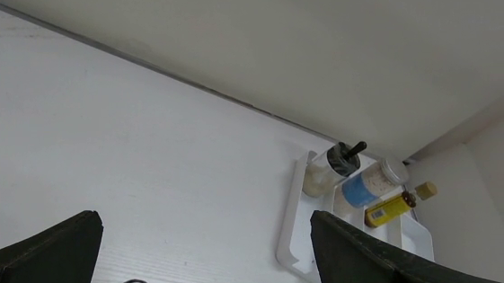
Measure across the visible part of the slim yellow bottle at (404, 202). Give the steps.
True size ≈ 15.2 cm
Endpoints: (365, 221), (436, 188)
Apparent size = √((436 - 365)² + (221 - 188)²) = 78 px
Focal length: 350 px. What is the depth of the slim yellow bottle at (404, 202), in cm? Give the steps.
Depth = focal length · true size / apparent size = 350 · 15.2 / 78 = 68.2 cm
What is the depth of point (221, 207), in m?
0.577
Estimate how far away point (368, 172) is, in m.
0.648
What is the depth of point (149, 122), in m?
0.587
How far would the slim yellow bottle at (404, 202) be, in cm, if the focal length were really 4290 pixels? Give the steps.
Depth = focal length · true size / apparent size = 4290 · 15.2 / 78 = 836.0 cm
